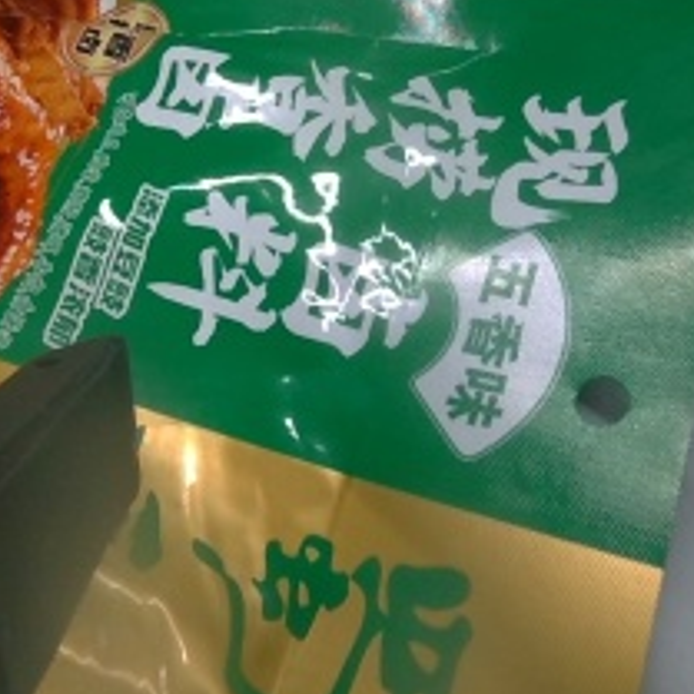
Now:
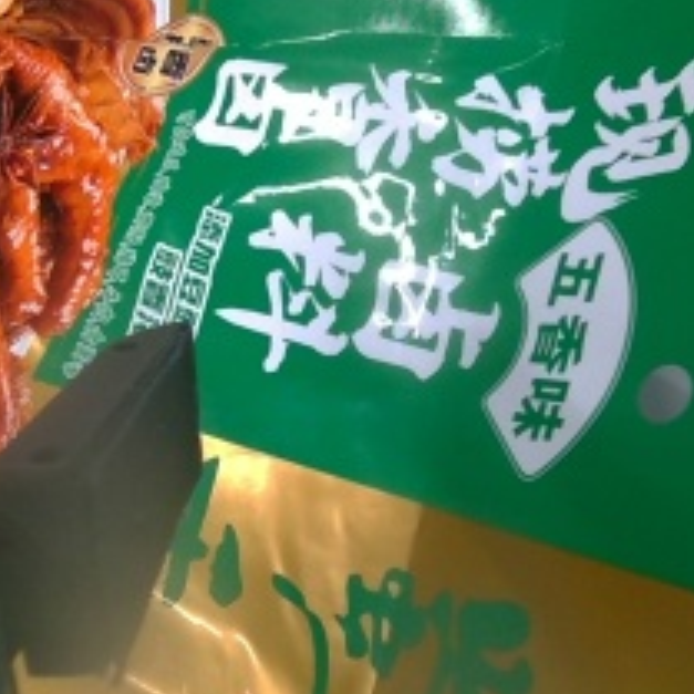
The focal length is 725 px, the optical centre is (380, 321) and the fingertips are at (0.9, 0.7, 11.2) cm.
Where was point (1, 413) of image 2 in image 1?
out of view
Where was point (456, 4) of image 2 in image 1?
[395, 10]
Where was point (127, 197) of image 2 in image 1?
[64, 172]
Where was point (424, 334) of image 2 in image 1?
[349, 313]
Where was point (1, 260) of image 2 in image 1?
out of view
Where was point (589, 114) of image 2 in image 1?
[517, 127]
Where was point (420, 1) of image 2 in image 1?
[361, 4]
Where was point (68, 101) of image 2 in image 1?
[7, 75]
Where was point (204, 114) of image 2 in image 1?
[146, 97]
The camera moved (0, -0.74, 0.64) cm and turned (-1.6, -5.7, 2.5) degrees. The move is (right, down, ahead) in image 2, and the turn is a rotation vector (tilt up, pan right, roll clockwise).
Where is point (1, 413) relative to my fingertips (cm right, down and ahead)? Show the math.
Match in image 1: out of view, so can't triangulate
Depth by eye ≈ 14.1 cm
Right of the camera = (x − centre x) × depth ÷ focal length = (1 − 380) × 14.1 ÷ 725 = -7.4 cm
Down from the camera = (y − centre y) × depth ÷ focal length = (413 − 321) × 14.1 ÷ 725 = 1.8 cm
Offset = (right, down, depth) − fingertips = (-7.4, 1.8, 14.1) − (0.9, 0.7, 11.2) = (-8.3, 1.1, 2.9) cm
Between the fingers? no
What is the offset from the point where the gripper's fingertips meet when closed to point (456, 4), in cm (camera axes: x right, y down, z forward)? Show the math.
Match in image 1: (395, 10)
Lens distortion: small
With the camera's turn undone = (395, 10) rotated by (1.6, 5.7, -2.5) degrees = (454, -18)
Parallax in y = -18 − 4 = -22 px
Pixels from centre = -18 − 321 = -339 px
Depth = (focal length × move down − pixels from centre × move ahead) ÷ parallax = (725 × (-0.74) − (-339) × 0.64) ÷ (-22) = (-536.5 − (-216.96)) ÷ (-22) = -319.54 ÷ (-22) = 14.5 cm
Right of the camera = (x − centre x) × depth ÷ focal length = (456 − 380) × 14.5 ÷ 725 = 1.5 cm
Down from the camera = (y − centre y) × depth ÷ focal length = (4 − 321) × 14.5 ÷ 725 = -6.3 cm
Offset = (right, down, depth) − fingertips = (1.5, -6.3, 14.5) − (0.9, 0.7, 11.2) = (0.6, -7.0, 3.3) cm
Between the fingers? no
